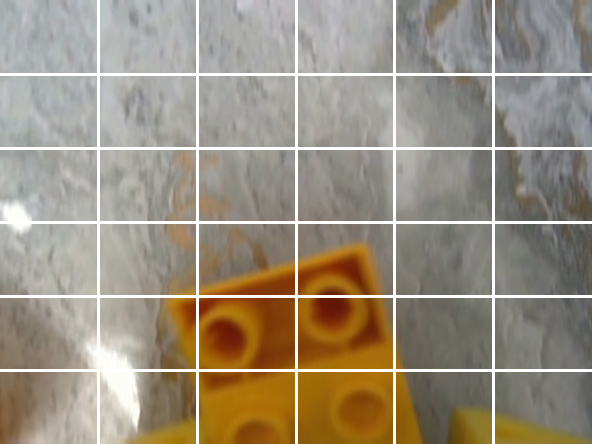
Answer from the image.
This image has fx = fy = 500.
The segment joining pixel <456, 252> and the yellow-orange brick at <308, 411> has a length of 4.2 centimetres.
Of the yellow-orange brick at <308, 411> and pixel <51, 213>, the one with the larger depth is pixel <51, 213>.
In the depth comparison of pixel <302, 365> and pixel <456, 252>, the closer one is pixel <302, 365>.
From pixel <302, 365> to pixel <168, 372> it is 3.6 centimetres.
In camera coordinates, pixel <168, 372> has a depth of 9.5 centimetres.
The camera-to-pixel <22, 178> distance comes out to 9.4 centimetres.
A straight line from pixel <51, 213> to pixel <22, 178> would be 0.8 centimetres long.
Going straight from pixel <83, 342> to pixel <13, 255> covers 2.1 centimetres.
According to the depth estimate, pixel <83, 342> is 9.5 centimetres from the camera.
